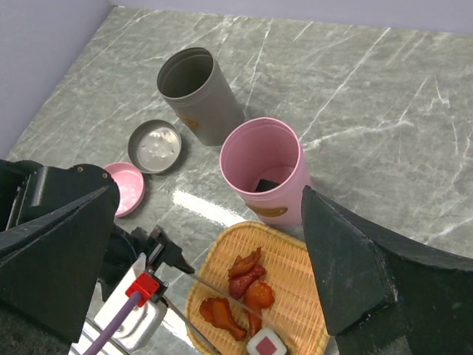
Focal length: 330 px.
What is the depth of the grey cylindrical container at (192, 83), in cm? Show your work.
Real size: about 9.9 cm
Edges: (177, 115), (224, 79)
Apparent size = sqrt((224 - 177)^2 + (115 - 79)^2) = 59 px
Depth = focal length * real size / apparent size = 330 * 9.9 / 59 = 55.4 cm
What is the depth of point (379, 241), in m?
0.084
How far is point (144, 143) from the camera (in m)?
0.666
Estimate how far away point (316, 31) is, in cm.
66.5
